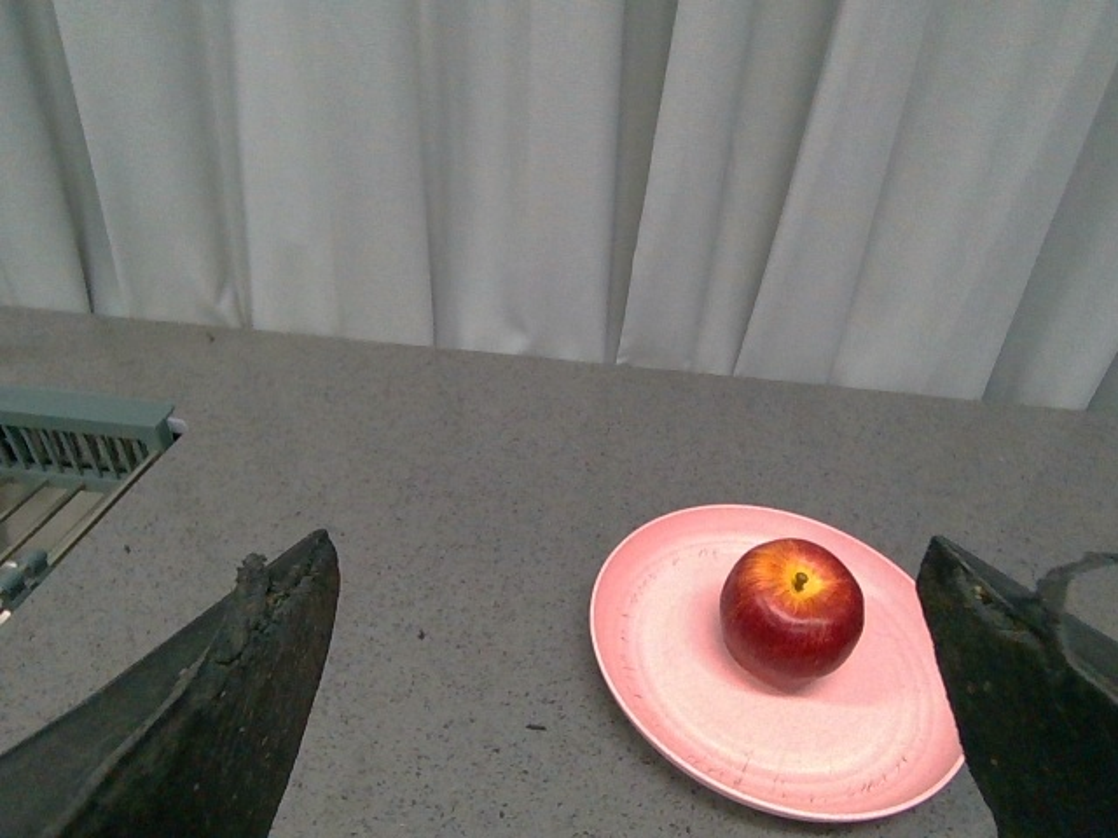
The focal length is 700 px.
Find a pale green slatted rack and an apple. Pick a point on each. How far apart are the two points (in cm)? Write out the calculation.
Pale green slatted rack: pixel (79, 446), depth: about 63.2 cm
Apple: pixel (790, 608), depth: about 38.3 cm
Difference in the image plane: about 57.2 cm
Depth difference = 63.2 - 38.3 = 24.9 cm
Straight-line distance = sqrt(difference in the image plane^2 + depth difference^2) = sqrt(57.2^2 + 24.9^2) = 62.4 cm
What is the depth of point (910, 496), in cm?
59.4
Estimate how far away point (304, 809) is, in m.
0.34
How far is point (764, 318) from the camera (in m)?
0.71
